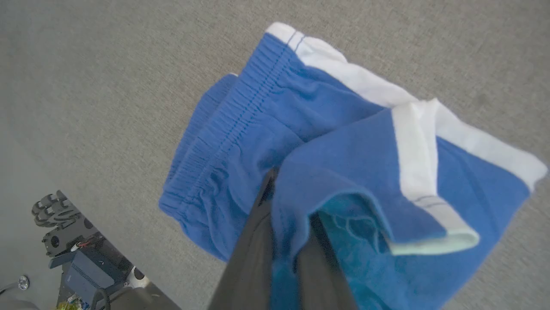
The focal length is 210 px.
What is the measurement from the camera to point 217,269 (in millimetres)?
150

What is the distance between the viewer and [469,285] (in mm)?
118

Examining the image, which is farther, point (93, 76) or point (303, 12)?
point (93, 76)

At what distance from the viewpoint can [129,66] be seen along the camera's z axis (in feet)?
0.524

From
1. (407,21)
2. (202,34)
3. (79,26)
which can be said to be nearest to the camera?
(407,21)

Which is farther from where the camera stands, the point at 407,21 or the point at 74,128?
the point at 74,128

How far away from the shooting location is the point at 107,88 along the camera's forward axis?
16.5 cm

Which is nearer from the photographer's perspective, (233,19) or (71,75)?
(233,19)

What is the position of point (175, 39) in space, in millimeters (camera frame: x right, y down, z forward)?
(-71, -83, 152)

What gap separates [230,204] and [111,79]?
0.463 ft

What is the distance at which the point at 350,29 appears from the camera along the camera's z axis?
0.132 metres

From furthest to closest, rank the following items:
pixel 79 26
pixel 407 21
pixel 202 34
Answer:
pixel 79 26 > pixel 202 34 > pixel 407 21

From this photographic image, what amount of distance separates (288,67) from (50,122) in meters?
0.222

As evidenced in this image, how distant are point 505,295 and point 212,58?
9.14 inches

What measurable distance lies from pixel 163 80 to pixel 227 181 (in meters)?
0.092

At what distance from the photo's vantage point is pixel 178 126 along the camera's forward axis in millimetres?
152

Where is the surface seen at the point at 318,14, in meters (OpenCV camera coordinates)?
(0.028, -0.090, 0.136)

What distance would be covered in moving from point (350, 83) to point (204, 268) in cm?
15.8

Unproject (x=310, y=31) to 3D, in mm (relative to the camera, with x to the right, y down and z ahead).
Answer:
(23, -79, 136)

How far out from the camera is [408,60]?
0.126 m

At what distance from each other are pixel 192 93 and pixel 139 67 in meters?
0.051

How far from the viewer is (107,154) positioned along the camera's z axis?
16.8 cm

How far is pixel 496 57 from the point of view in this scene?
11.9 cm
